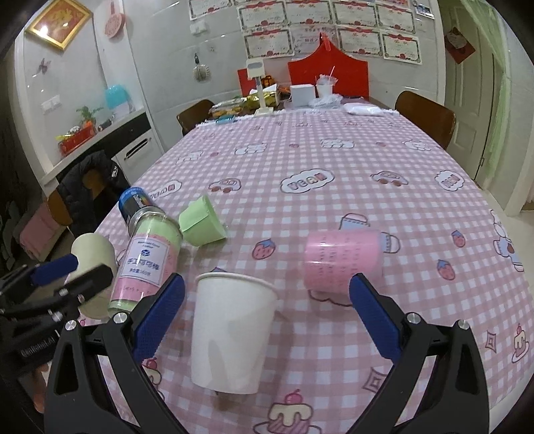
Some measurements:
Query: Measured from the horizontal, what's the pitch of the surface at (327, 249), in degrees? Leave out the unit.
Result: 13
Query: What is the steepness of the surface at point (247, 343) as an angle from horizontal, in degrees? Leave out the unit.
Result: 45
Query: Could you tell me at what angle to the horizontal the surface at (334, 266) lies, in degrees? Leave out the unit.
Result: 40
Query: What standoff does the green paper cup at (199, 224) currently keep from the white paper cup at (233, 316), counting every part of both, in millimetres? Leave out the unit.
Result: 89
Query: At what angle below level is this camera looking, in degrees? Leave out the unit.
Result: 42
